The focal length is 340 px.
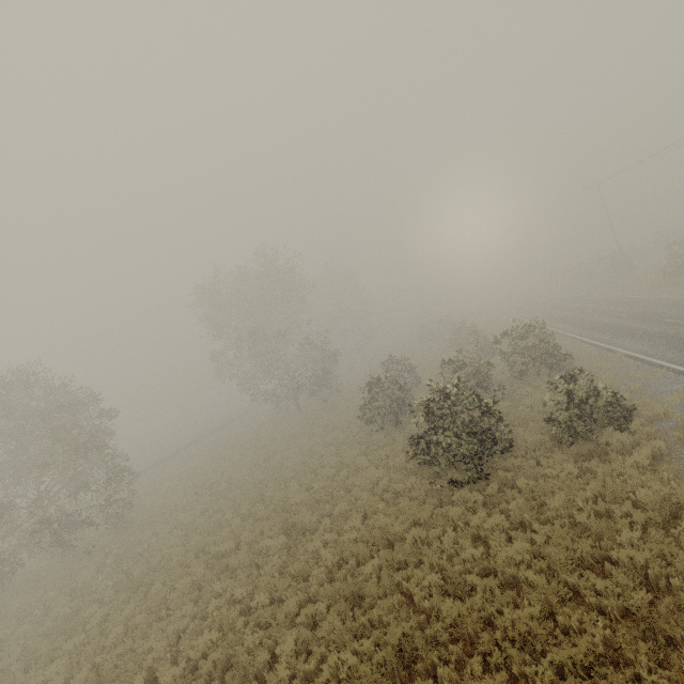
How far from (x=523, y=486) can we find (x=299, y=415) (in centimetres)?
2642

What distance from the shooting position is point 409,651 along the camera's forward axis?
6.91 m

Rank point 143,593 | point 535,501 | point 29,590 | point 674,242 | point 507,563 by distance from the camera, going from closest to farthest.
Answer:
point 507,563
point 535,501
point 143,593
point 29,590
point 674,242

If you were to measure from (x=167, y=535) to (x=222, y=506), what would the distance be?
10.1ft

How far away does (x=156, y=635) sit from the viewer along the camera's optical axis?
10.6 m

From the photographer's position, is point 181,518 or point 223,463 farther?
point 223,463

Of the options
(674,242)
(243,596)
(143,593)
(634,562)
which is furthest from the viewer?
(674,242)

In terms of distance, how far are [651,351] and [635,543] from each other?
13666mm

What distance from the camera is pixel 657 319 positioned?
21.0 metres

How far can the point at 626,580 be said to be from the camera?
257 inches

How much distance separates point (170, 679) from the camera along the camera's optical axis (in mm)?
8555

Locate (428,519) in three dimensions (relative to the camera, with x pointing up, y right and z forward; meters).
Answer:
(-5.66, 2.74, 10.88)

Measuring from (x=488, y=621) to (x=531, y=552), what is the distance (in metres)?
1.97

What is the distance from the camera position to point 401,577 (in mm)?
9164

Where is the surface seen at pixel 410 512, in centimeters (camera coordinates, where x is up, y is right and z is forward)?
(-567, 229, 1137)

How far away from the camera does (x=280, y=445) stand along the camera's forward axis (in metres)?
27.8

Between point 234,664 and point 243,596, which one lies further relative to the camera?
point 243,596

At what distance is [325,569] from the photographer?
413 inches

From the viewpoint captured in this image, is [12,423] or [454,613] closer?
[454,613]

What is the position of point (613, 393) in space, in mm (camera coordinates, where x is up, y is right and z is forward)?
(-1715, 8997, 11312)
